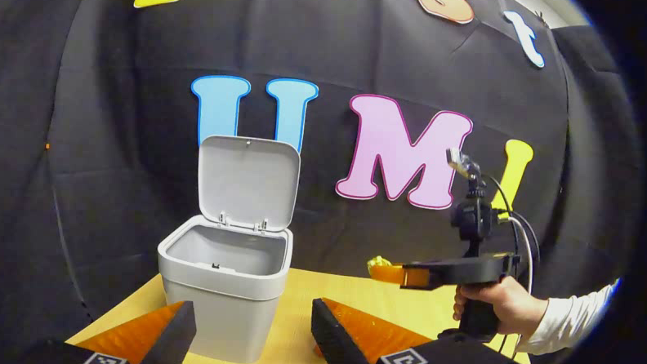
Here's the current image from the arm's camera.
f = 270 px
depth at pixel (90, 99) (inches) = 19.7
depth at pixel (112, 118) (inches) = 23.1
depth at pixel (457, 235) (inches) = 30.3
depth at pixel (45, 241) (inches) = 16.7
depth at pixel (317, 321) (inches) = 5.1
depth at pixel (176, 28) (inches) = 21.6
